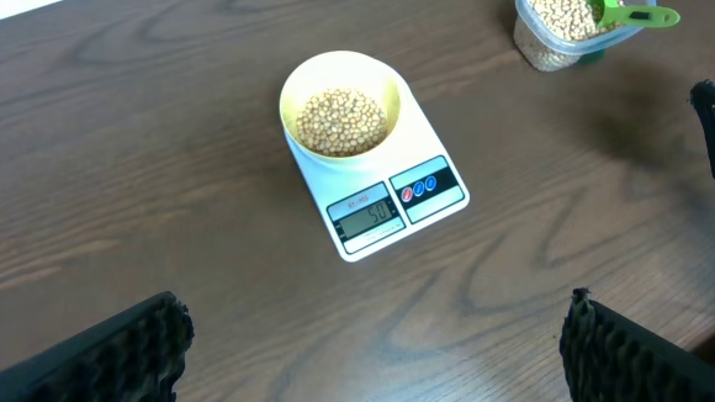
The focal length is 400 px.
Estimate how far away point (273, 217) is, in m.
0.428
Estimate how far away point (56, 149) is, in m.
0.442
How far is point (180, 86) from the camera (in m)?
0.478
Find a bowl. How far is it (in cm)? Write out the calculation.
Pixel: (294, 100)
Opposite edges: (280, 107), (400, 107)
Size in pixels = 400 - 280 = 120 px
Actual size ≈ 11.8 cm
Distance = focal length * actual size / size in pixels = 400 * 11.8 / 120 = 39.3 cm
